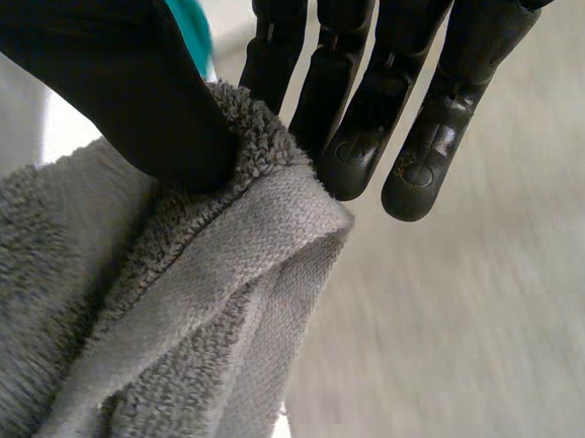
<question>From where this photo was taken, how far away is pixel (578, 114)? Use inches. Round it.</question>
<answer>25 in</answer>
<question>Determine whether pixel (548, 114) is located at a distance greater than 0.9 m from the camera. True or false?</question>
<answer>false</answer>
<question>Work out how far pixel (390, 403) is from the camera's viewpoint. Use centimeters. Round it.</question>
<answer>57 cm</answer>
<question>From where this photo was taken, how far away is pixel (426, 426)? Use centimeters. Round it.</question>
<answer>55 cm</answer>
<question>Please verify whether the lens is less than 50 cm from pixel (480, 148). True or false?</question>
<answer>false</answer>
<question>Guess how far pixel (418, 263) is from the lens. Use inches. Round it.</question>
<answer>25 in</answer>
